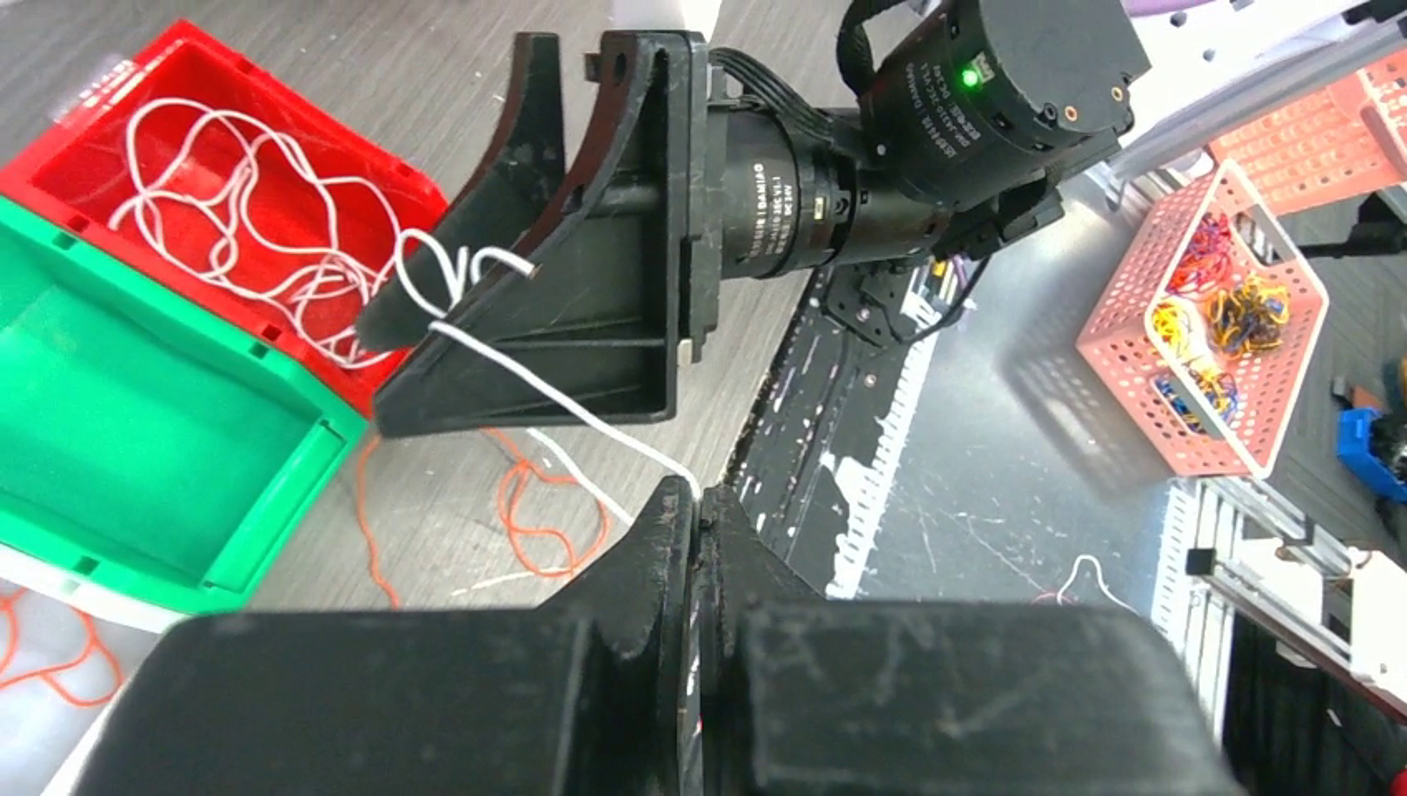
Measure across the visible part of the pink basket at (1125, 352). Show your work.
Physical span ~ 24.4 cm
Edges: (1138, 233), (1288, 422)
Span in pixels = sqrt((1288 - 1138)**2 + (422 - 233)**2) = 241 px
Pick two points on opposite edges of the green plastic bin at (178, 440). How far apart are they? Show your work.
Physical span ~ 12.1 cm
Edges: (43, 561), (188, 304)
Span in pixels = sqrt((188 - 43)**2 + (561 - 304)**2) = 295 px
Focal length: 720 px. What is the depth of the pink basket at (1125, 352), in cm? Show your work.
Distance = focal length * physical span / span in pixels = 720 * 24.4 / 241 = 72.9 cm
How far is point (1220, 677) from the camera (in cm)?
72.7
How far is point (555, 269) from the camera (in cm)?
18.7
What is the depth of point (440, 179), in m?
0.474
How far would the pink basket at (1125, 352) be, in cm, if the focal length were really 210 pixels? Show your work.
Distance = focal length * physical span / span in pixels = 210 * 24.4 / 241 = 21.3 cm
